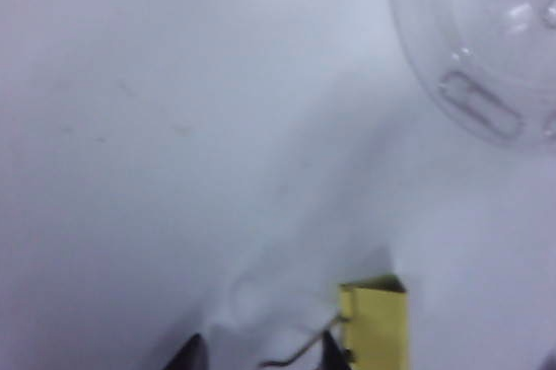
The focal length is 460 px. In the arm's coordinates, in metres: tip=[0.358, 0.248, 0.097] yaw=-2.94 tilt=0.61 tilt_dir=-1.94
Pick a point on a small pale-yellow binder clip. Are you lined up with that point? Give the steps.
Small pale-yellow binder clip: at (372, 303)
Spot straight below the gripper: (252, 314)
Error right in the image ~ 0.027 m
Error up in the image ~ 0.003 m
Image right, in the arm's axes = (cos(yaw), sin(yaw)) = (cos(-2.94), sin(-2.94)) = (-0.980, -0.200)
Image up, in the arm's axes = (-sin(yaw), cos(yaw)) = (0.200, -0.980)
Move = error right * image right + error up * image up = 0.027 * (-0.980, -0.200) + 0.003 * (0.200, -0.980) = (-0.026, -0.008) m
New position = tip + move = (0.358, 0.248) + (-0.026, -0.008) = (0.332, 0.240) m
Length of the move = sqrt((-0.026)**2 + (-0.008)**2) = 0.027 m
Lined up (within 0.02 m)? 0.027 >= 0.02, so no
